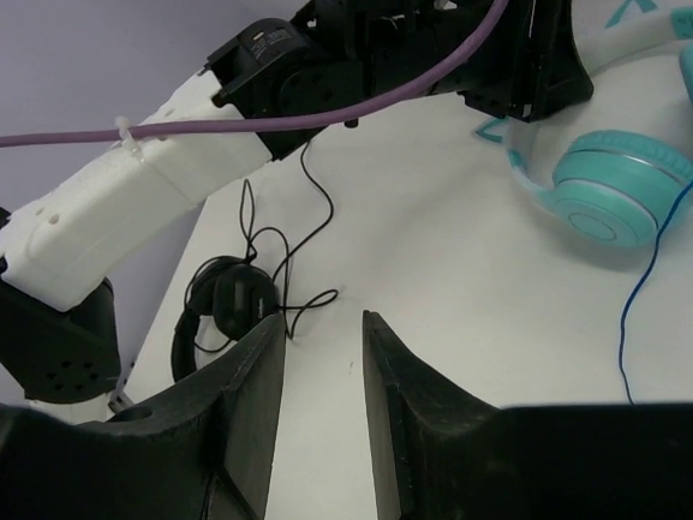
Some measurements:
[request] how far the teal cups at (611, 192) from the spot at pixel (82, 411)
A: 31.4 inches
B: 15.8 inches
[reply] B: 15.8 inches
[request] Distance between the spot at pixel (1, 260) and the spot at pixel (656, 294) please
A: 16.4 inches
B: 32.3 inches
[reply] A: 16.4 inches
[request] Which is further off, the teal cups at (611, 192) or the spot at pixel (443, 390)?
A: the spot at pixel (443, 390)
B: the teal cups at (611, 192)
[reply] B: the teal cups at (611, 192)
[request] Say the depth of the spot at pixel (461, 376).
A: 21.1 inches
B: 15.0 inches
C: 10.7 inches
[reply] B: 15.0 inches
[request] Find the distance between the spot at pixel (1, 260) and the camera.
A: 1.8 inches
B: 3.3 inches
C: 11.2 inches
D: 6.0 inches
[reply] C: 11.2 inches
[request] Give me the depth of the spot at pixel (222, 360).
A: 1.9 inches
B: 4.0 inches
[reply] B: 4.0 inches
